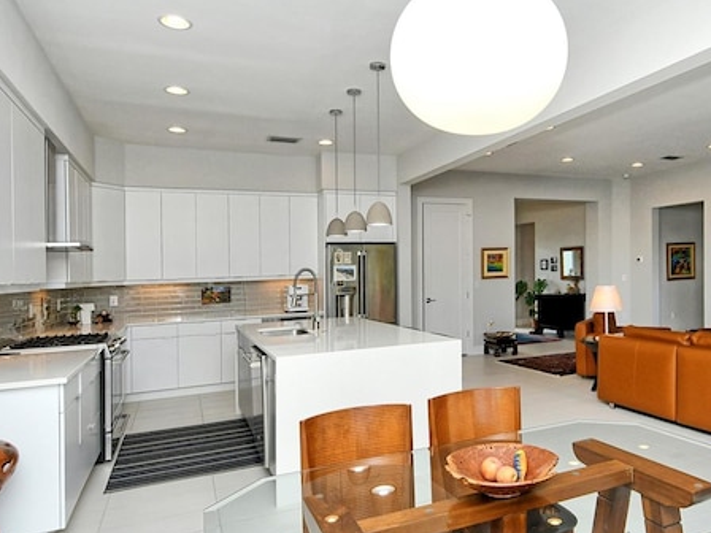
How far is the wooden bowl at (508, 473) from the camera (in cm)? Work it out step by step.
Opposite edges: (445, 465), (557, 465)
Actual size: about 36.4 cm
Size in the image = 557 - 445 = 112 px
Focal length: about 550 px
Distance from the camera = focal length * actual size / size in the image = 550 * 36.4 / 112 = 178.8 cm
